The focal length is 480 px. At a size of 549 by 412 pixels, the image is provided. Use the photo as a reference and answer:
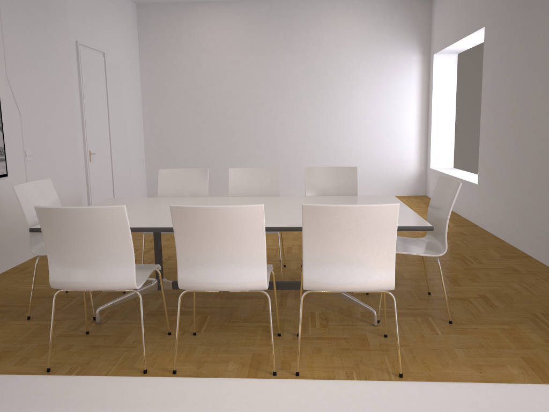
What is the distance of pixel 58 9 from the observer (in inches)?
216

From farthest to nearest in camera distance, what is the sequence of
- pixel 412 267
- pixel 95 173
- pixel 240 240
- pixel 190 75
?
pixel 190 75 > pixel 95 173 > pixel 412 267 > pixel 240 240

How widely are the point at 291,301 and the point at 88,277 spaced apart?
1.59 metres

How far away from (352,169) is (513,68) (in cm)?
223

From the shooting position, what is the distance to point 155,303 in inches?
141

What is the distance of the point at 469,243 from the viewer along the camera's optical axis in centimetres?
520

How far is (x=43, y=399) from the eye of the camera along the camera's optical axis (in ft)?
2.64

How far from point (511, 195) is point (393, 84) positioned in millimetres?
3892

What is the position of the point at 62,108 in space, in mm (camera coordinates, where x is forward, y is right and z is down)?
(5551, -2476, -1026)

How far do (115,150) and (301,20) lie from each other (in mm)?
3906

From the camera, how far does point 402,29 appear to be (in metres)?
8.27

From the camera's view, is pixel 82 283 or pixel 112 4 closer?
pixel 82 283

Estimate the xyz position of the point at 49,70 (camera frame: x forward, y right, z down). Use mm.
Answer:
(5266, -2498, -1390)

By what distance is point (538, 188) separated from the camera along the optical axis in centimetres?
450

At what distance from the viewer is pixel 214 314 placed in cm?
335

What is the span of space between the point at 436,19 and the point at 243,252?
22.8 ft

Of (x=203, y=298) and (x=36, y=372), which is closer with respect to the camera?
(x=36, y=372)

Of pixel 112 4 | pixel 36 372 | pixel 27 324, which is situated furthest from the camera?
pixel 112 4

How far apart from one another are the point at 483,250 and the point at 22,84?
4974mm

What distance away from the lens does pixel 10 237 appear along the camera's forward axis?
4552mm

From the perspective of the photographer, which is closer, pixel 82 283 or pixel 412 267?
pixel 82 283

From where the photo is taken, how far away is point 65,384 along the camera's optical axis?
0.85m

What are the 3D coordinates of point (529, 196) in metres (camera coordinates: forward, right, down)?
(4.67, 2.51, 0.01)
